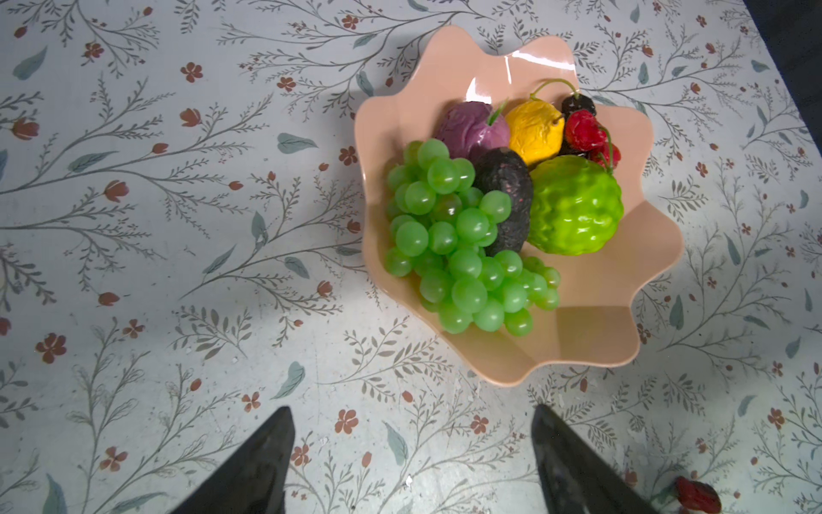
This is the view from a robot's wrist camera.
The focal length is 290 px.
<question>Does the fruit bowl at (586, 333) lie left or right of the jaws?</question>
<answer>Confirmed: right.</answer>
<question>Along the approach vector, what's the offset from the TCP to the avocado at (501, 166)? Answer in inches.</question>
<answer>The avocado at (501, 166): 4.8 inches.</answer>
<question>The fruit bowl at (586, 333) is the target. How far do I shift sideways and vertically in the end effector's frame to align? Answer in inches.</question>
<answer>Go 5.1 inches to the right and 2.1 inches down.</answer>
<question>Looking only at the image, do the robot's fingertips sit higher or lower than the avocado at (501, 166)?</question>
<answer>In the image, the robot's fingertips appear lower than the avocado at (501, 166).</answer>
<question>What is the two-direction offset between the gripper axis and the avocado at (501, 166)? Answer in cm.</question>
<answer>The sideways and vertical offset from the gripper's axis to the avocado at (501, 166) is 5.8 centimeters to the right and 5.4 centimeters up.</answer>
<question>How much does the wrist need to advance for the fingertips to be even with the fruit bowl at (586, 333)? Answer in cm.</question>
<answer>10.2 centimeters along the approach axis.</answer>
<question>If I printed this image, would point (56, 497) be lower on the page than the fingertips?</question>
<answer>Yes.</answer>
